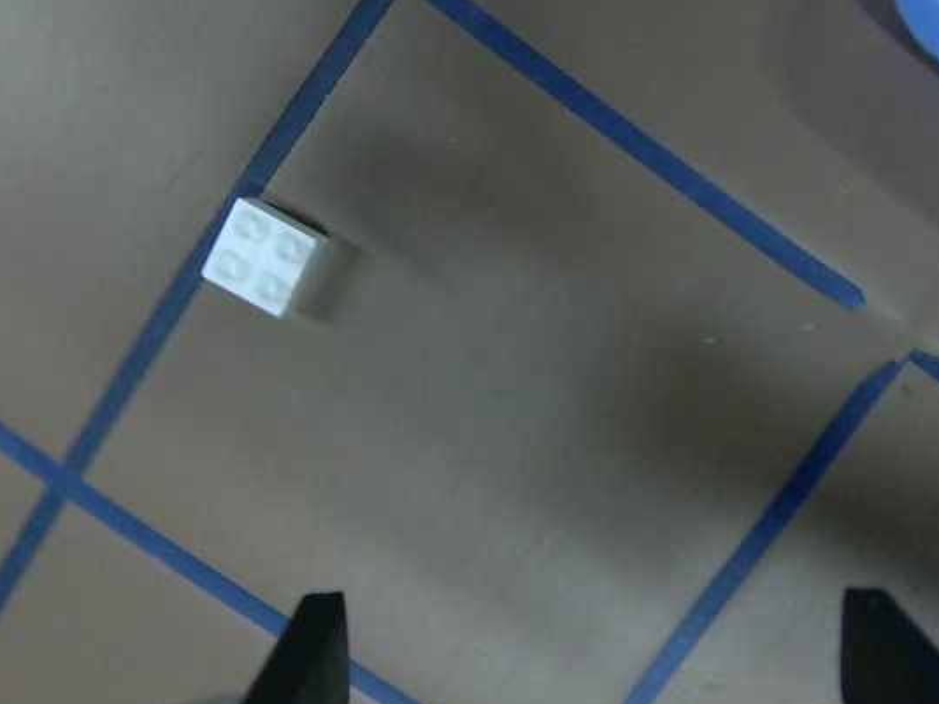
In the photo, the block at (262, 251) is found to the left of the gripper.
Seen from the wrist camera, the block at (262, 251) sits off the gripper axis vertically, at 6.2 cm up.
Measured along the approach axis, the fingertips are short of the block at (262, 251) by 14.5 cm.
